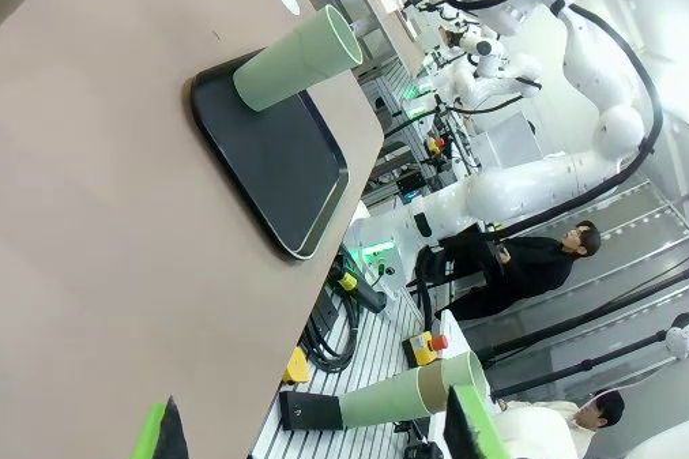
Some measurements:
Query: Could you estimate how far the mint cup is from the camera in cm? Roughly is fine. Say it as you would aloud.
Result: Fifty-six centimetres.
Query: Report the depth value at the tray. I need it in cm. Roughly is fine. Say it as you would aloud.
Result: Sixty-eight centimetres.
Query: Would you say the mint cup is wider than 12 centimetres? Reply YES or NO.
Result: NO.
